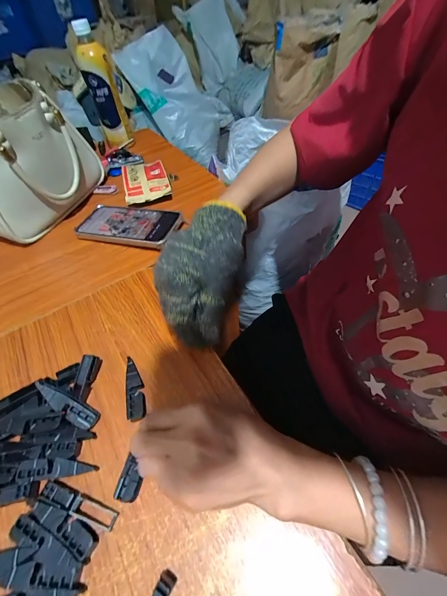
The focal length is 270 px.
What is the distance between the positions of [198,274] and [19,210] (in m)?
0.363

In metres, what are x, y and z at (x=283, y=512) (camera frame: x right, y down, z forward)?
(0.041, 0.148, 0.188)

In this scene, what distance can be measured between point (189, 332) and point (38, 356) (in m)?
0.188

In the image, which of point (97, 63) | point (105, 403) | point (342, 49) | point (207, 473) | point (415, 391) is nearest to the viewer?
point (207, 473)

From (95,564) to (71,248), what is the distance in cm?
39.2

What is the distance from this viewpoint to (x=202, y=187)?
0.523 metres

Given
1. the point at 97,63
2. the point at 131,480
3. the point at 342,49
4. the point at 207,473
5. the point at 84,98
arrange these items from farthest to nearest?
the point at 342,49, the point at 84,98, the point at 97,63, the point at 131,480, the point at 207,473

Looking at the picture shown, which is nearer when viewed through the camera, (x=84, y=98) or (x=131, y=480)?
(x=131, y=480)

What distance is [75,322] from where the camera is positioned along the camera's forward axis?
345mm

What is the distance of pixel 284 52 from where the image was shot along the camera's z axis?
3.926 ft

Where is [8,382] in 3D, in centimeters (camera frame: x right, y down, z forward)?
(-23.7, 9.3, 30.1)

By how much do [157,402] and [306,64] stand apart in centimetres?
152.2

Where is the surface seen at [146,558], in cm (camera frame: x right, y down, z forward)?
(-5.8, 19.6, 20.5)

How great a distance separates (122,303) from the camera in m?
0.355

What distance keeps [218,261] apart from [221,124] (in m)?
2.051

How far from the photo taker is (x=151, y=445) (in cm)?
19.1

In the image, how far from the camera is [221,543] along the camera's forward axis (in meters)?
0.207

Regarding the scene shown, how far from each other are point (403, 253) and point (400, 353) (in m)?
0.072

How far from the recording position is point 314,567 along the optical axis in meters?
0.196

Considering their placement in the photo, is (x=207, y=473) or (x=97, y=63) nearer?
(x=207, y=473)

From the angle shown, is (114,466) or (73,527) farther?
(114,466)

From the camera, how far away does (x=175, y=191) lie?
0.521 metres

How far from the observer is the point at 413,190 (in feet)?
0.594
